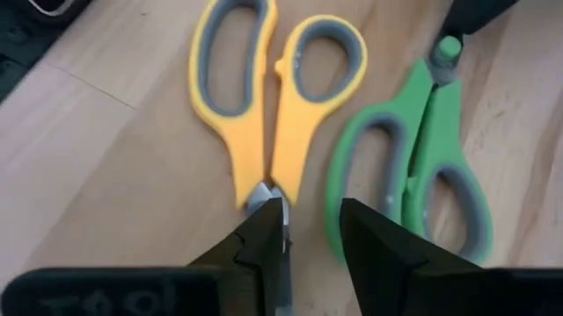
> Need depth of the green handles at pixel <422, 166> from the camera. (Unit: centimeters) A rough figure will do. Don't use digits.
twelve centimetres
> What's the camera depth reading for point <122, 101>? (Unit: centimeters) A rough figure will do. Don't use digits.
eleven centimetres
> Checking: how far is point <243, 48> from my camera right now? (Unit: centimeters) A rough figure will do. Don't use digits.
thirteen centimetres
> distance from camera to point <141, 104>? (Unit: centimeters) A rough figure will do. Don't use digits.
eleven centimetres
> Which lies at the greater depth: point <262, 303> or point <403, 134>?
point <403, 134>
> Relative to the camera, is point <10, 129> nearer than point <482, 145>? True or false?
true
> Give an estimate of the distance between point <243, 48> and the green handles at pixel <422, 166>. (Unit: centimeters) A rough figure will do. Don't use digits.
nine centimetres
